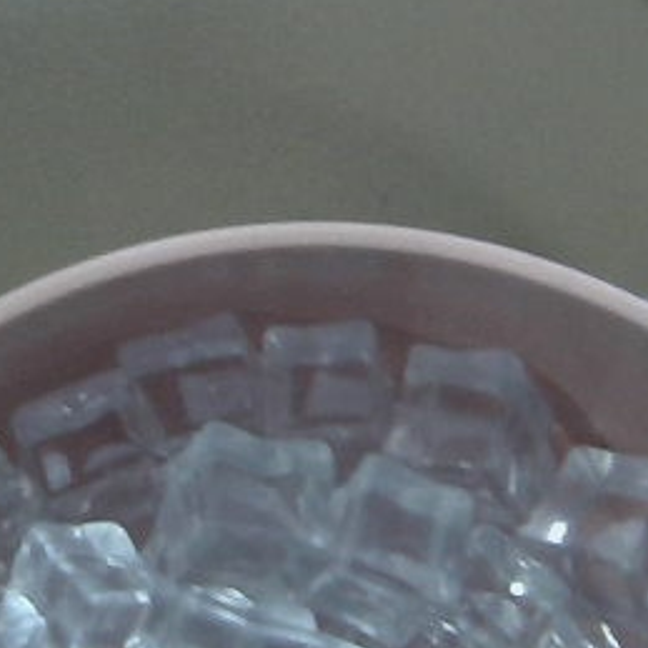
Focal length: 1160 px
Operator: How wide is the ice located at (x=471, y=421) from the gripper's point of view in cm?
Robot: I'd estimate 2.8 cm.
